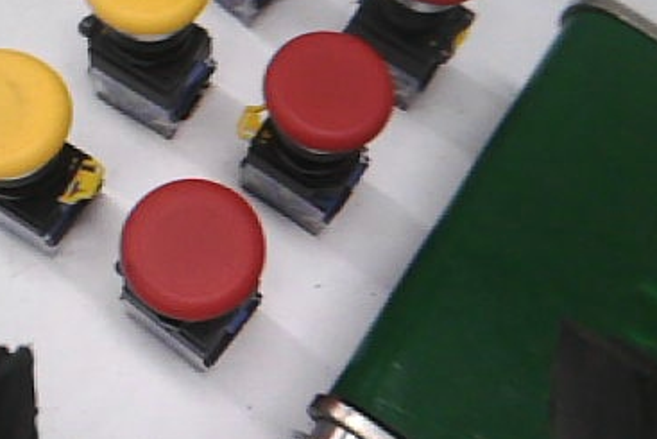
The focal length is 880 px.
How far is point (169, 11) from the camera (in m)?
0.25
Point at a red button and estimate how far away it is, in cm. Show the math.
Location: (190, 235)
Edges: (120, 249), (264, 249)
Size in the image = 264 - 120 = 144 px
Physical size ≈ 3.7 cm
Distance from the camera = focal length · physical size / size in the image = 880 · 3.7 / 144 = 22.6 cm
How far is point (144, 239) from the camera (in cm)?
22.9
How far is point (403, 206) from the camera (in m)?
0.32
